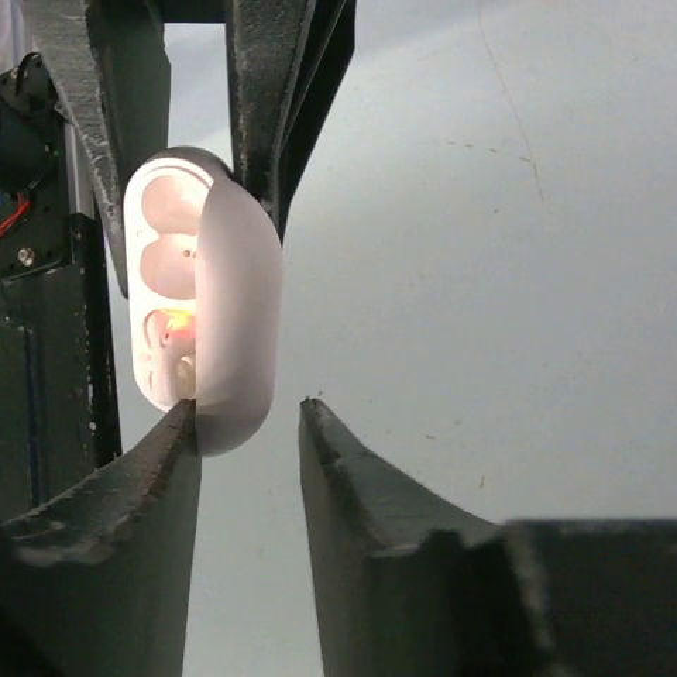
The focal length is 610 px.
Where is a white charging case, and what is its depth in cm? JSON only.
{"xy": [205, 246], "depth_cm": 11.5}
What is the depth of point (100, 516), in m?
0.08
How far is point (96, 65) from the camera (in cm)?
12.0
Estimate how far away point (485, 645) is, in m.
0.04
